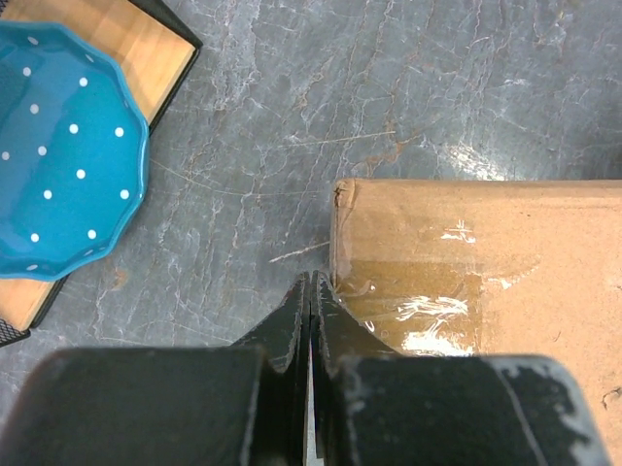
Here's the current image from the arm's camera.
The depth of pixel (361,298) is 14.3 cm.
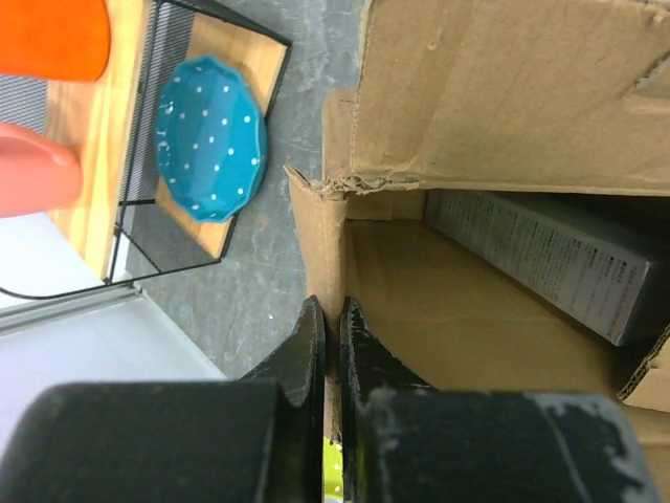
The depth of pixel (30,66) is 31.8 cm.
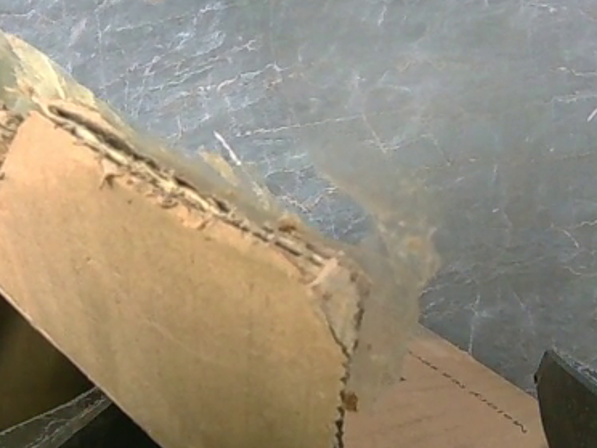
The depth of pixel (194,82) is 44.3 cm.
